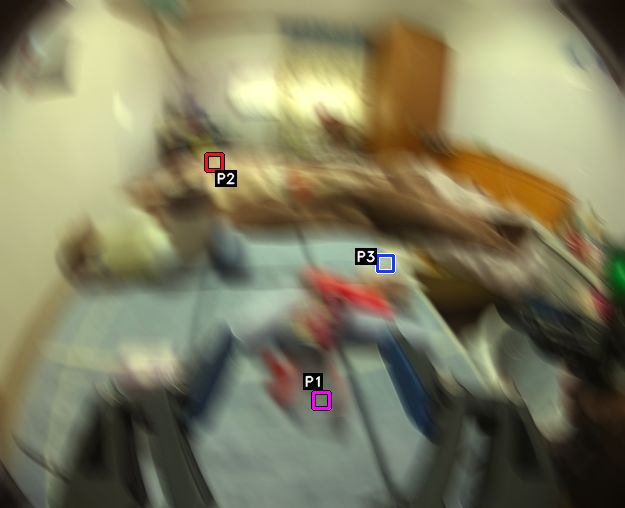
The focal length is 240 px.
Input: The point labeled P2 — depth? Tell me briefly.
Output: Around 1.344 meters.
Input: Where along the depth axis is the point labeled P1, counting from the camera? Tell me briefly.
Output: About 0.204 meters from the camera.
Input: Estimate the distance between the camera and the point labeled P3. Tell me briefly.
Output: That's 0.418 meters.
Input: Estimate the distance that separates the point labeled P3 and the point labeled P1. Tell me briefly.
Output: Straight line: 0.282 meters.
